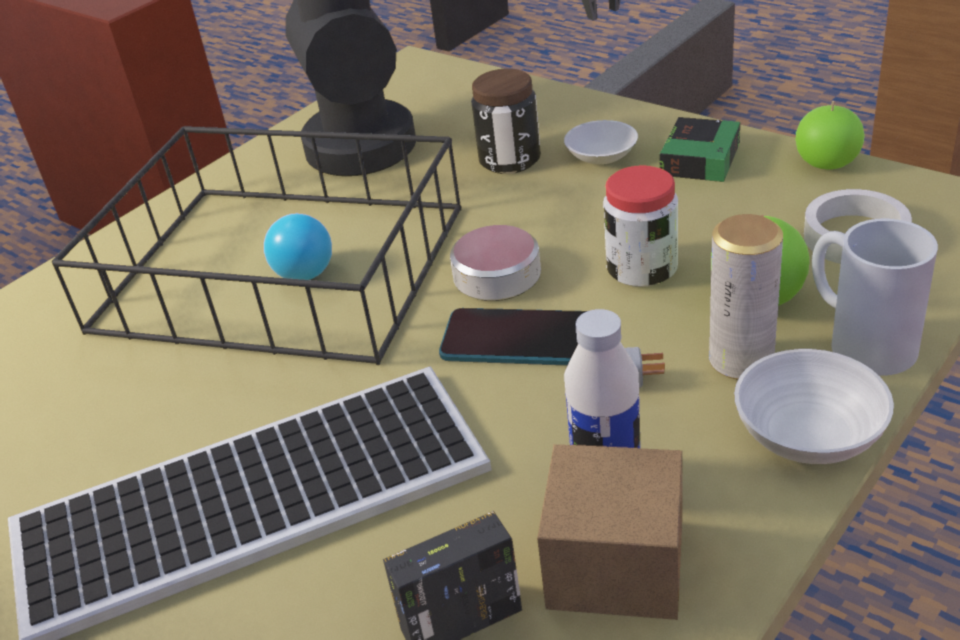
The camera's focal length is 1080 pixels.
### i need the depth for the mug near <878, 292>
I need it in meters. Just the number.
0.835

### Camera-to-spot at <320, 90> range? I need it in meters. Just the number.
1.168

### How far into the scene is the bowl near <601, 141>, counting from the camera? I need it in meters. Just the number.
1.225

